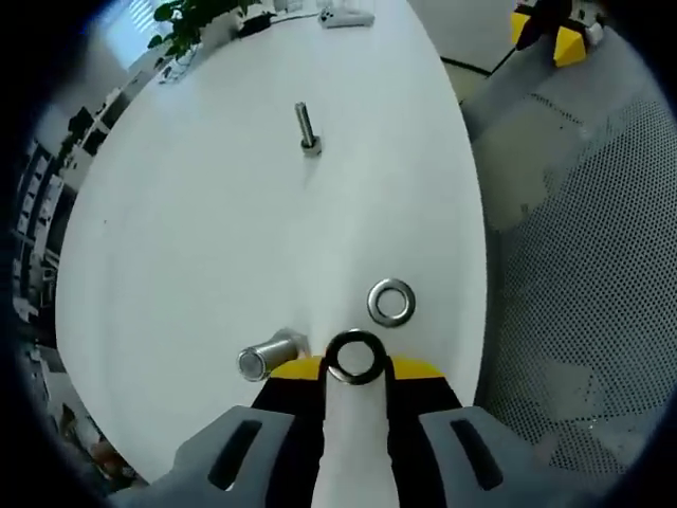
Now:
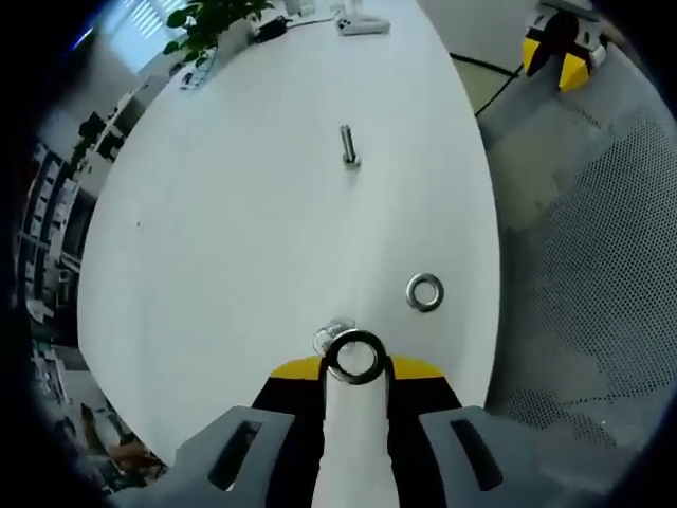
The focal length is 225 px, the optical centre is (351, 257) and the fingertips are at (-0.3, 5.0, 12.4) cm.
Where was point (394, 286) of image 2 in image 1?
[356, 294]
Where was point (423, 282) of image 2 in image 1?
[390, 291]
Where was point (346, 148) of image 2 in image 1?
[304, 131]
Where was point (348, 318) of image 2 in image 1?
[295, 331]
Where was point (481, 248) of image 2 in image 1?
[464, 248]
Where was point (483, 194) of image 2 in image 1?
[468, 187]
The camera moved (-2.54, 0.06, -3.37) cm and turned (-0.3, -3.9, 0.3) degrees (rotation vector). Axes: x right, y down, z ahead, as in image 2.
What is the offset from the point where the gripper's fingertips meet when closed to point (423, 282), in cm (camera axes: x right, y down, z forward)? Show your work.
Match in image 1: (390, 291)
Lens distortion: too large to triangulate
Depth by eye ≈ 20.6 cm
Right of the camera ≈ 6.9 cm
Down from the camera ≈ 2.4 cm
Offset = (right, down, depth) − fingertips = (6.9, 2.4, 20.6) − (-0.3, 5.0, 12.4) = (7.2, -2.6, 8.2) cm
Between the fingers? no
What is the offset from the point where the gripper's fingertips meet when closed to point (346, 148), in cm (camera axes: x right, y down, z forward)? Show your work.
Match in image 1: (304, 131)
Lens distortion: too large to triangulate
Depth by eye ≈ 21.5 cm
Right of the camera ≈ -0.5 cm
Down from the camera ≈ -11.4 cm
Offset = (right, down, depth) − fingertips = (-0.5, -11.4, 21.5) − (-0.3, 5.0, 12.4) = (-0.2, -16.4, 9.1) cm
Between the fingers? no
